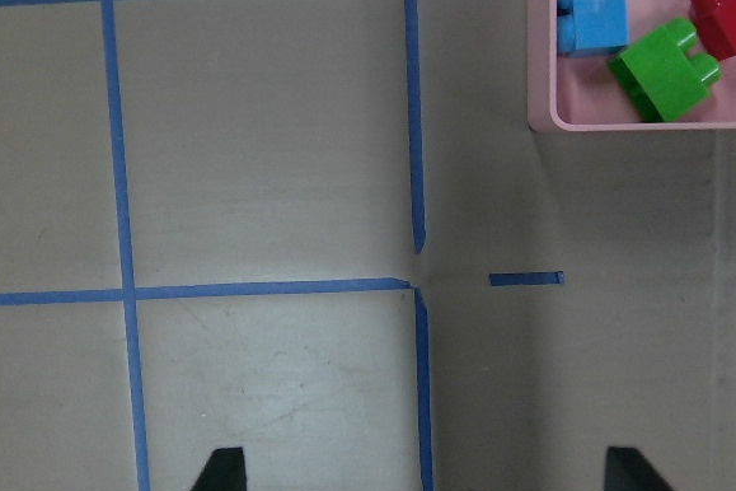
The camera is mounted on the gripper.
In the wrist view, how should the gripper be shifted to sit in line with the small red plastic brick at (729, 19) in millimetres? 234 millimetres to the right, 189 millimetres up.
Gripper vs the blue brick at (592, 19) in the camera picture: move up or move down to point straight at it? Up.
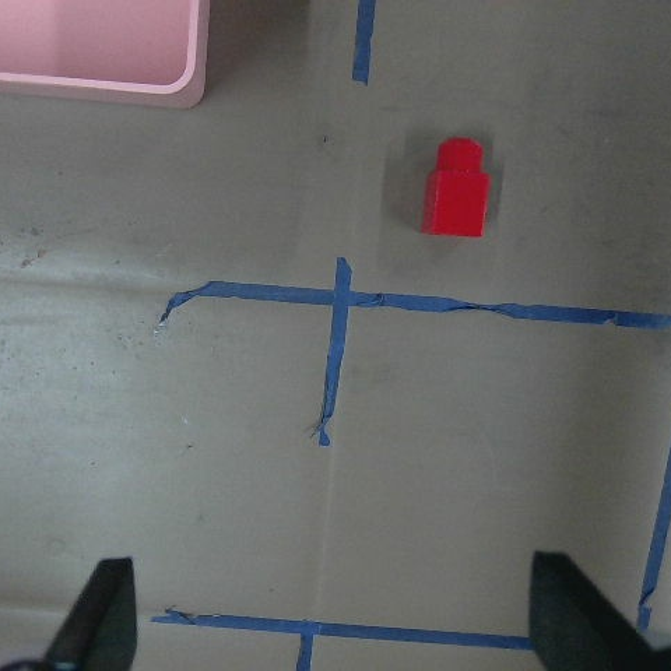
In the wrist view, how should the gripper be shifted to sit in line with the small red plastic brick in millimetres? 91 millimetres to the right, 114 millimetres up.
